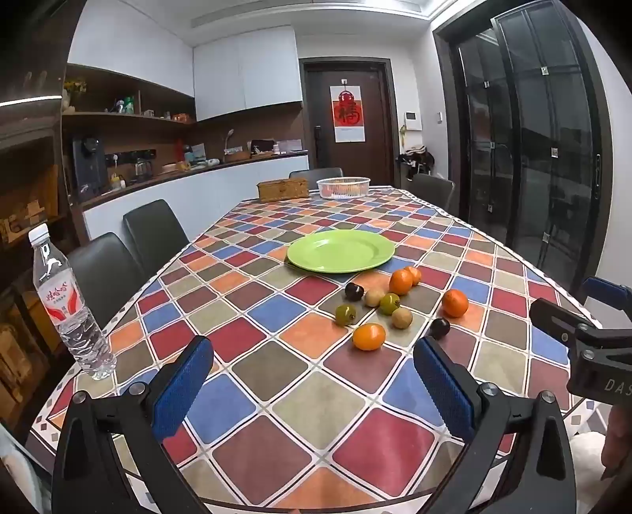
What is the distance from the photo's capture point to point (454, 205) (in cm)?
188.3

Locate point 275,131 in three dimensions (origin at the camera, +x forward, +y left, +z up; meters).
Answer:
(2.120, 0.384, 1.370)

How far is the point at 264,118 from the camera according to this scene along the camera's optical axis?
6.733 feet

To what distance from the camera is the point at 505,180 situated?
4.019ft

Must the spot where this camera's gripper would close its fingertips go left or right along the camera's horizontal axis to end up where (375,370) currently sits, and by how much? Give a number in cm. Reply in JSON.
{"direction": "right", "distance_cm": 6.6}

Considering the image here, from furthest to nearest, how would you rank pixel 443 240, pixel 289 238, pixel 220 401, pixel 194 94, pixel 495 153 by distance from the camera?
pixel 194 94 > pixel 495 153 > pixel 289 238 > pixel 443 240 > pixel 220 401

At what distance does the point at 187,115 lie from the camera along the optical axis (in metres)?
1.765

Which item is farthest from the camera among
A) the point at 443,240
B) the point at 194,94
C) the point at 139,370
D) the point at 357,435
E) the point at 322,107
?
the point at 322,107

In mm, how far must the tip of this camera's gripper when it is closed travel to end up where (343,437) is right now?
119

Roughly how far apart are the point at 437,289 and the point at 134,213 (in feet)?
4.077

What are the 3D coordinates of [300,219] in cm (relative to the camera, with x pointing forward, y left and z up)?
(79.8, 4.4, 16.4)

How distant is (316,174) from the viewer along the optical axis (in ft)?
4.888

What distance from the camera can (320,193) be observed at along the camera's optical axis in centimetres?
111.7

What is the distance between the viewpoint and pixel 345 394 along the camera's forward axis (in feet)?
0.703

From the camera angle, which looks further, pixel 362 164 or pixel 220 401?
pixel 362 164

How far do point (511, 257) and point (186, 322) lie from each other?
67.0 centimetres

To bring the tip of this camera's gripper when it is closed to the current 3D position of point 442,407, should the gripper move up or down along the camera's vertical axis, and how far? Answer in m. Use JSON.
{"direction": "down", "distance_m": 0.018}

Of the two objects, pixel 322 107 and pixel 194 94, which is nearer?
pixel 194 94

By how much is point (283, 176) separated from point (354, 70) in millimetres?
1518

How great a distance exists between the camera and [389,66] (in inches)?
71.37

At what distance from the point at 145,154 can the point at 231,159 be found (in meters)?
0.866

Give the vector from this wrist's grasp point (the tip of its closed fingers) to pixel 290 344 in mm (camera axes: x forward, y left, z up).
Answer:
(154, 28, -57)

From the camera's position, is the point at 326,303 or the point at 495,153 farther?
the point at 495,153

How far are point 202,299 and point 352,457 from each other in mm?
352

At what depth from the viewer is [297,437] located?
0.573 feet

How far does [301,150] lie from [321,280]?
2126 millimetres

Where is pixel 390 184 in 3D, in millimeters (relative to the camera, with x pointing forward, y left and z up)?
(2529, -866, 957)
